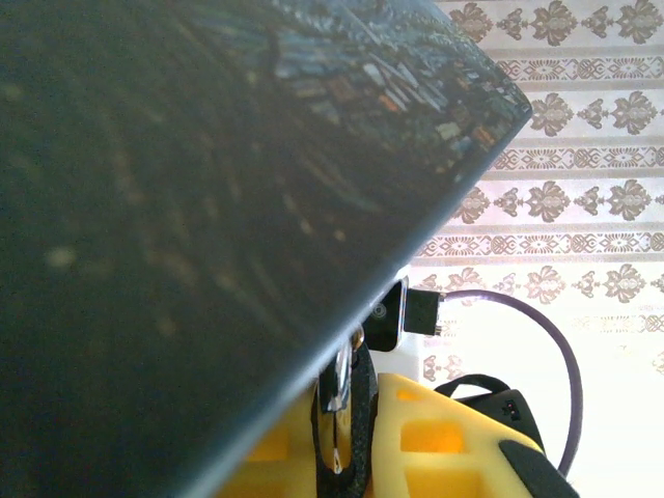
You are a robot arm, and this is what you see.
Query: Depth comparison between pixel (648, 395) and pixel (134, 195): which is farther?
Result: Pixel (648, 395).
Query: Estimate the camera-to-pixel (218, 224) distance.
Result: 5.3 cm.
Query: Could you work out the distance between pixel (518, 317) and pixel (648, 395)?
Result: 27.4 cm.
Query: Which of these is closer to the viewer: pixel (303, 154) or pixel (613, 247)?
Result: Pixel (303, 154).
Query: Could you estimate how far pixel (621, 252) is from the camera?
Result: 67.9 cm.
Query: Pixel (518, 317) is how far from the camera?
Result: 68.8 cm.
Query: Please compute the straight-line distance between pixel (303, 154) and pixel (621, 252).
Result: 78.7 cm.
